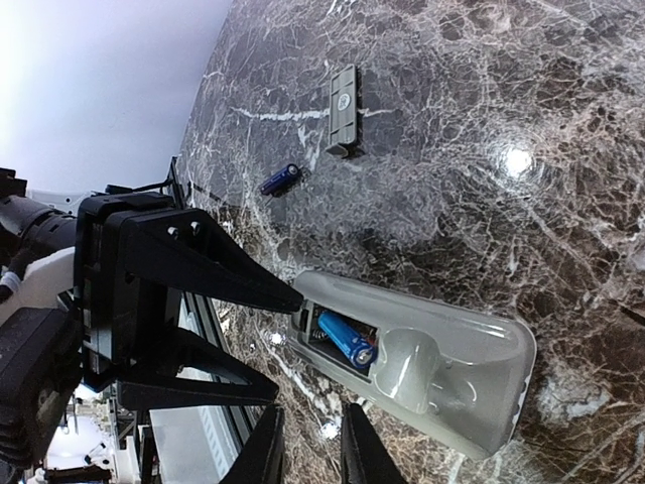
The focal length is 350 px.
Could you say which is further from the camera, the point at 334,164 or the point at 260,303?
the point at 334,164

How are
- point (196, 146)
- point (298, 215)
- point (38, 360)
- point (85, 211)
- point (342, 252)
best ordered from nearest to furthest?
point (38, 360), point (85, 211), point (342, 252), point (298, 215), point (196, 146)

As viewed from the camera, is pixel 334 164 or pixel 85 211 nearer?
pixel 85 211

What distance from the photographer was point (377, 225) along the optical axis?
0.168m

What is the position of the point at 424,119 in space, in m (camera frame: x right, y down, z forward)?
(0.052, -0.057, 0.148)

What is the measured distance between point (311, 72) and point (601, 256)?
226mm

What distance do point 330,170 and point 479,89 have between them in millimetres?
104

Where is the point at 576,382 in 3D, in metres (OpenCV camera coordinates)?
(0.084, 0.044, 0.081)

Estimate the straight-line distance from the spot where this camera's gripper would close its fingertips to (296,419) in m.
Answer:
0.129

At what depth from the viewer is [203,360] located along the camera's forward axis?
18.0 cm

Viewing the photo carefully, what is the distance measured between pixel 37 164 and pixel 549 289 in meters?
0.823

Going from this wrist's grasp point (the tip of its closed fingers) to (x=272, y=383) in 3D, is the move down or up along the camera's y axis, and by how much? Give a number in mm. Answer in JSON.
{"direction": "down", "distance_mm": 23}

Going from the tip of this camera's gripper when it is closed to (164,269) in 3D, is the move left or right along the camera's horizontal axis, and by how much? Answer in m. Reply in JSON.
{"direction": "left", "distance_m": 0.058}

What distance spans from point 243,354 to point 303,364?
0.305 ft

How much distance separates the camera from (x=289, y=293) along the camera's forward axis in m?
0.145

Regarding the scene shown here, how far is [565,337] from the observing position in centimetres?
8.8

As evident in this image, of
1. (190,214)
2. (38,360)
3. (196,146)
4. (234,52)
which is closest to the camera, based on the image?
(38,360)

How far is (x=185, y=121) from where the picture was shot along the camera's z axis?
637 millimetres

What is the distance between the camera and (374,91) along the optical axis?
179 mm

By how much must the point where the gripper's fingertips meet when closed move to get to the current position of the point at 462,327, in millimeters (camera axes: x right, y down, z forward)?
(48, -25, 9)

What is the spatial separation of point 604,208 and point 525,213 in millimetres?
29

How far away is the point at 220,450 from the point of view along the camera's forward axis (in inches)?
11.84

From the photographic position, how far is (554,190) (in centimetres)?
9.7

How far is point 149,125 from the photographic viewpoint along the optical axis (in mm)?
617

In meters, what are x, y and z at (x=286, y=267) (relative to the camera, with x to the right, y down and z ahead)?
(-0.018, 0.017, 0.235)

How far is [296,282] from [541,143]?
0.139 m

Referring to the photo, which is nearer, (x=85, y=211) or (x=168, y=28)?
(x=85, y=211)
